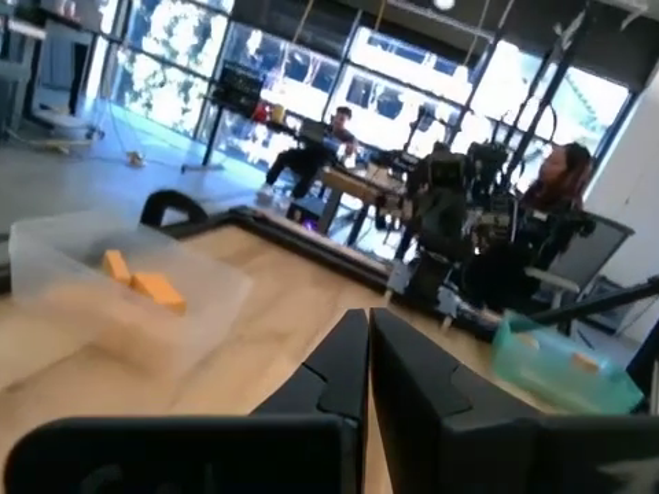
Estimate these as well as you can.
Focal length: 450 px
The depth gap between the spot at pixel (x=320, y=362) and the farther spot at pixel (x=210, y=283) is 386 mm.
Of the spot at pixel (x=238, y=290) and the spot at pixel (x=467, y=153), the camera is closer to the spot at pixel (x=238, y=290).
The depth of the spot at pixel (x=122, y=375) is 349 mm.
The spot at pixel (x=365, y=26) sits 3996 mm from the camera.
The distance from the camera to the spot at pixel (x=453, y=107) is 3977 mm.
